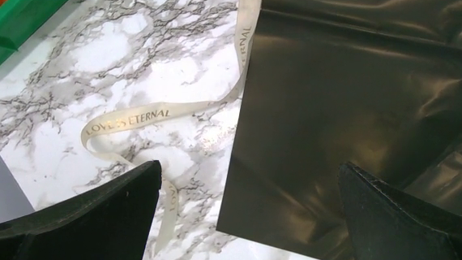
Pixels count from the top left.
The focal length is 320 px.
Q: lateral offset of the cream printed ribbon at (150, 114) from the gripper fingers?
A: Left by 12.6 cm.
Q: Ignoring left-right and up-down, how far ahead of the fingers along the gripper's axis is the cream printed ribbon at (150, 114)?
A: 17.3 cm.
